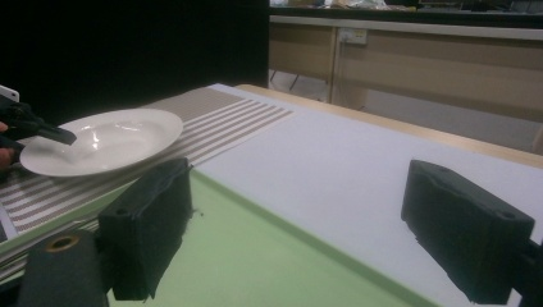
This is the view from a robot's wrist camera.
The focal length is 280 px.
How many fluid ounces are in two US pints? 32 fluid ounces
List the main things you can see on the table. White plate, striped mat, green tray or board
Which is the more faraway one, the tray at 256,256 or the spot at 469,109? The spot at 469,109
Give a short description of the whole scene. A wrist camera looks between two dark gripper jaws at a table with a light green surface in front and a white plate on a striped mat to the left. Part of another dark gripper or tool reaches in at the left edge, near the plate. Behind the table are a black backdrop and a beige bench or desk.
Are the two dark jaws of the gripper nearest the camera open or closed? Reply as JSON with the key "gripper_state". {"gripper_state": "open"}
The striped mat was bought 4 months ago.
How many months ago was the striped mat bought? The striped mat was bought 4 months ago.
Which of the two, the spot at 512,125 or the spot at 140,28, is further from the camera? The spot at 512,125
